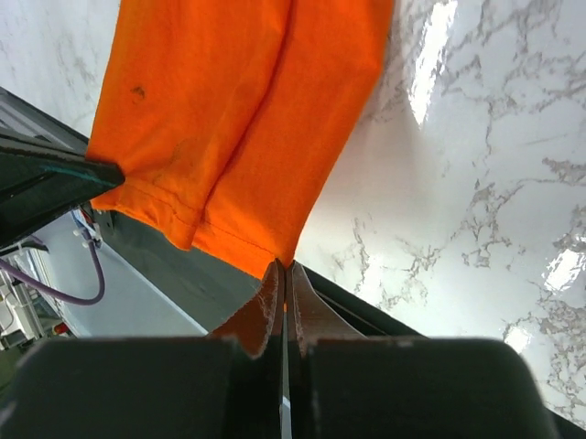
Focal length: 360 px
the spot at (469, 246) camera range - 16.7 cm
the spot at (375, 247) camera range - 20.2 cm
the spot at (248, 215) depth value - 16.0 cm
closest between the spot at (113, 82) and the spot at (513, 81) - The spot at (513, 81)
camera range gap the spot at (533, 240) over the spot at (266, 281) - 3.0 cm
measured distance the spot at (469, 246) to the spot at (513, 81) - 7.3 cm
